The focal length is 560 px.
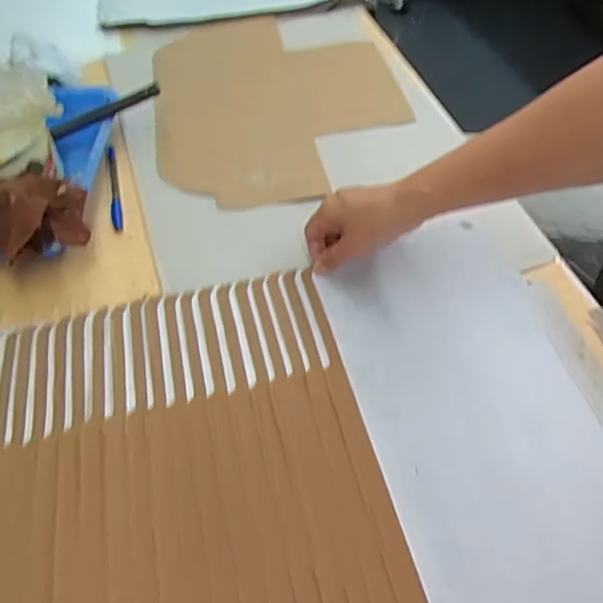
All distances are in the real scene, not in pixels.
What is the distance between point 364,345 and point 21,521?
0.939ft

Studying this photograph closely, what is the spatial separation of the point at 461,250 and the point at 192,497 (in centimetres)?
32.6

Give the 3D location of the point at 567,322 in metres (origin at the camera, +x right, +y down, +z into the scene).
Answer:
(0.232, 0.018, 0.489)

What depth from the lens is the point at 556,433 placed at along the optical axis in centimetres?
42.5

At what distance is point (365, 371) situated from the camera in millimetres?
460

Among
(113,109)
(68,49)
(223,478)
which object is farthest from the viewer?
(68,49)

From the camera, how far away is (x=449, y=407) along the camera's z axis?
438mm

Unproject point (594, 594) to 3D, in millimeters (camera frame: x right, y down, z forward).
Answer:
(189, 189, 362)

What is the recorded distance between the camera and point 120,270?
54.6 centimetres

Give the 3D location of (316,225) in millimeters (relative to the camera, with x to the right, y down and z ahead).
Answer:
(14, -69, 508)

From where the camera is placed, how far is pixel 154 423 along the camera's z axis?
431 millimetres

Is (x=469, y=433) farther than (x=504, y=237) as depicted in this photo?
No

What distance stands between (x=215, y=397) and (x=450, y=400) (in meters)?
0.186

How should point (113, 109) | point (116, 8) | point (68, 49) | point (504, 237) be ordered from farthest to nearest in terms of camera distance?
1. point (68, 49)
2. point (116, 8)
3. point (113, 109)
4. point (504, 237)

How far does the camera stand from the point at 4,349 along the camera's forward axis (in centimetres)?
48.4

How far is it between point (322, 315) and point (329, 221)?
8.2cm

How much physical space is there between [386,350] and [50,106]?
395mm

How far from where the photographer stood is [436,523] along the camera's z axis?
39.0cm

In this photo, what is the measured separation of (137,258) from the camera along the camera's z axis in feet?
1.817

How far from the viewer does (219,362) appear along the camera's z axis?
46.5 centimetres

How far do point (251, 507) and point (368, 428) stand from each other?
0.106 metres

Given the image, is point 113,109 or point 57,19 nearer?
point 113,109

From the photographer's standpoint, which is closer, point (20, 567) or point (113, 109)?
point (20, 567)
